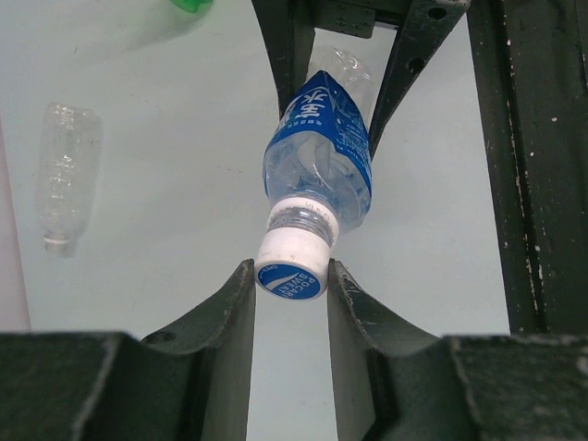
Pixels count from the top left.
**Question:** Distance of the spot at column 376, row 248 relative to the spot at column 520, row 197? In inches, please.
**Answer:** 6.2 in or so.

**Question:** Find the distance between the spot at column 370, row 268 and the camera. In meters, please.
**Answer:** Estimated at 0.417 m.

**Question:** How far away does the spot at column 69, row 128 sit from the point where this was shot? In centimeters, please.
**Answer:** About 48.8 cm from the camera.

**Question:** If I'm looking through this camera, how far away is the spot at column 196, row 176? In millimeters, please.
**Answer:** I'd say 484 mm.

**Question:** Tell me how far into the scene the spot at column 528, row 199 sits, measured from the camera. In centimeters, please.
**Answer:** Looks like 36.3 cm.

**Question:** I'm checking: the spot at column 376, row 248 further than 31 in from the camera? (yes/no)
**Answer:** No

